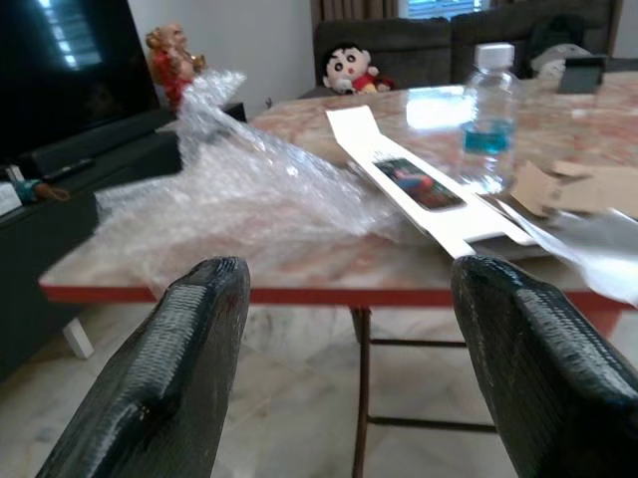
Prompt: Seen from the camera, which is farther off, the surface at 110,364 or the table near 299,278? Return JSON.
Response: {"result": "table near 299,278"}

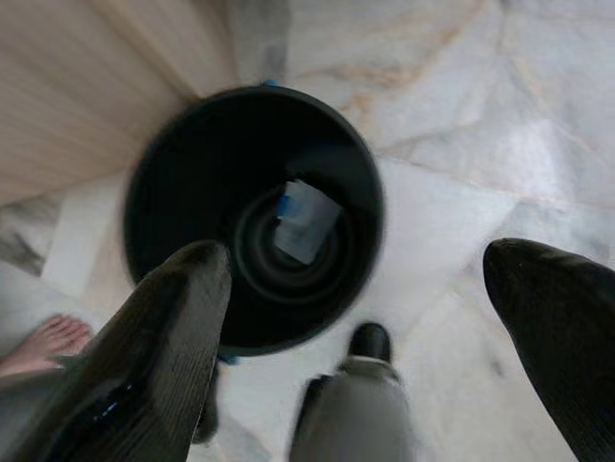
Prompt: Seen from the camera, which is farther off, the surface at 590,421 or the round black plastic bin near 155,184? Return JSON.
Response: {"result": "round black plastic bin near 155,184"}

